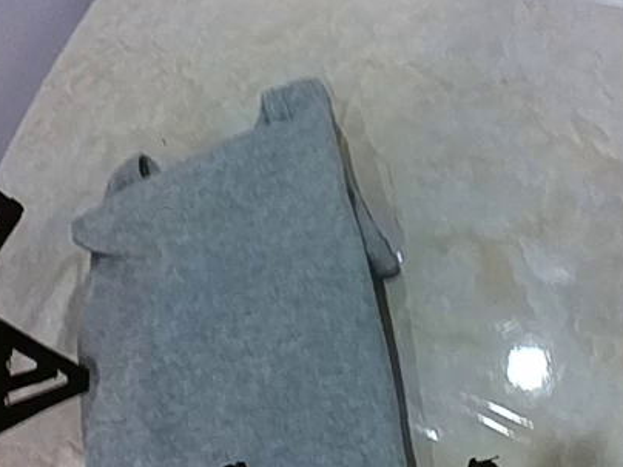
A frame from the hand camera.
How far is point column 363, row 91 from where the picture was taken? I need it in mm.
360 millimetres.
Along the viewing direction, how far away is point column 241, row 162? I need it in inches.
13.3 inches.
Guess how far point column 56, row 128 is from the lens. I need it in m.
0.516 metres.
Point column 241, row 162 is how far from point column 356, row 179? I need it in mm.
76 millimetres.
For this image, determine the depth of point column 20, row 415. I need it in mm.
265 millimetres.
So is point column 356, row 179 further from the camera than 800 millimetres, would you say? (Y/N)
N.
